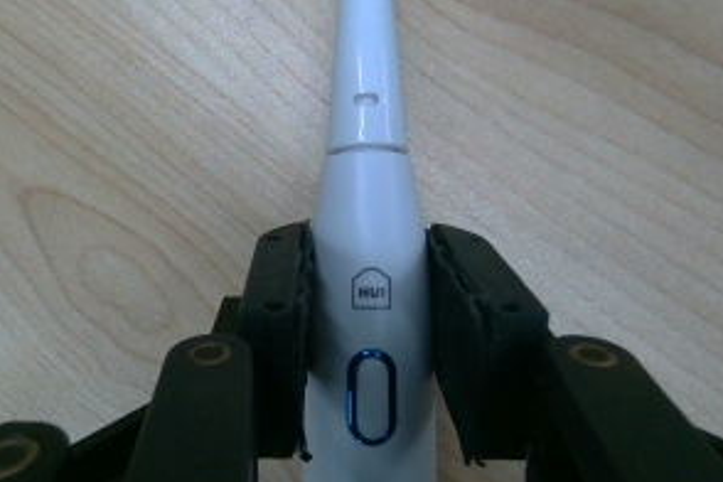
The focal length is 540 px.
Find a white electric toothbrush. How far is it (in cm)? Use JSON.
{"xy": [367, 409], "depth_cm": 8.3}
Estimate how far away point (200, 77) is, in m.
0.118
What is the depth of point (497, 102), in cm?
11.3
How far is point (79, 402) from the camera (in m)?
0.118
